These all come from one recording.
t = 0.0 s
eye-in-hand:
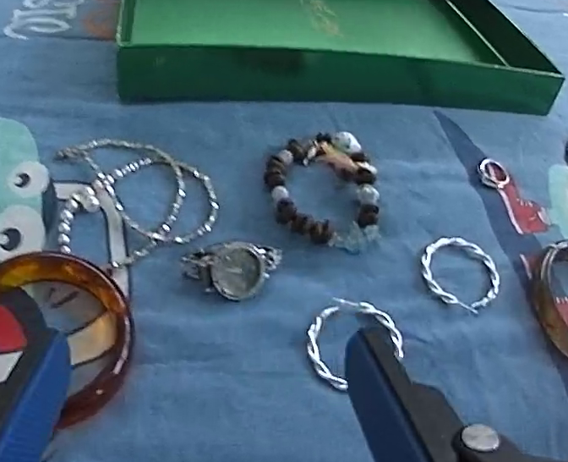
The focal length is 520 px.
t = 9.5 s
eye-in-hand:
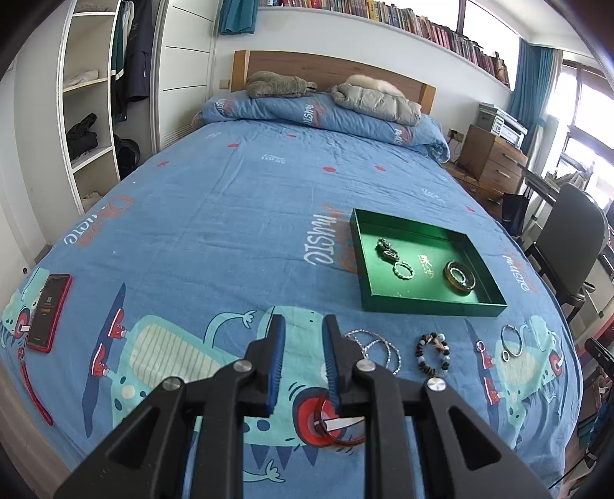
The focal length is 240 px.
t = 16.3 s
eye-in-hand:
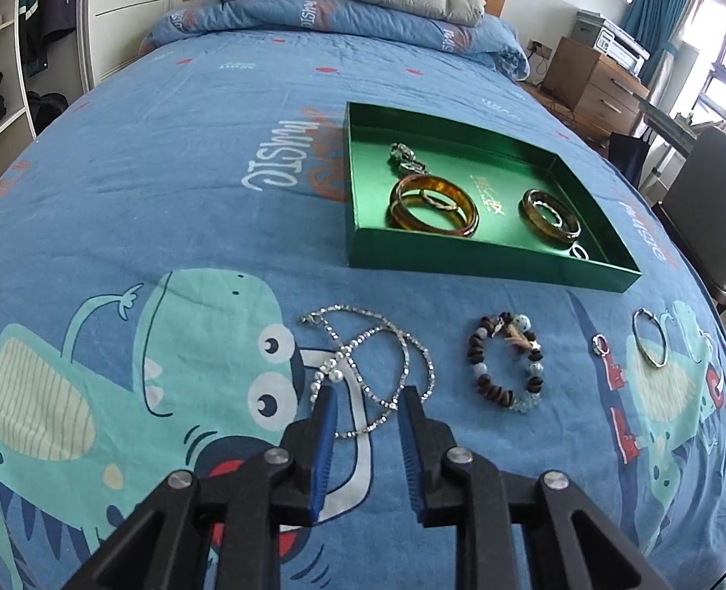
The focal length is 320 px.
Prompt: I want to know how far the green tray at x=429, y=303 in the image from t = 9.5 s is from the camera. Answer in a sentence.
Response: Looking through the camera, the green tray at x=429, y=303 in the image from t = 9.5 s is about 0.299 m away.

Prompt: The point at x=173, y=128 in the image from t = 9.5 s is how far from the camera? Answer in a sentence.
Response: The depth of the point at x=173, y=128 in the image from t = 9.5 s is 1.180 m.

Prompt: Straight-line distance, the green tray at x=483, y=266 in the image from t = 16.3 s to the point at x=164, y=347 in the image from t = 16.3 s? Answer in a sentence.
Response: The distance from the green tray at x=483, y=266 in the image from t = 16.3 s to the point at x=164, y=347 in the image from t = 16.3 s is 0.218 m.

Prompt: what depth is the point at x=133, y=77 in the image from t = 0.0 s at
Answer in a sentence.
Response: The depth of the point at x=133, y=77 in the image from t = 0.0 s is 0.260 m.

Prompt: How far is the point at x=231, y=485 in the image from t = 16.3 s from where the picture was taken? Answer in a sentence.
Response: The estimated depth of the point at x=231, y=485 in the image from t = 16.3 s from the camera is 0.064 m.

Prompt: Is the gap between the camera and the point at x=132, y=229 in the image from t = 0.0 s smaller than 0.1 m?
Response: No

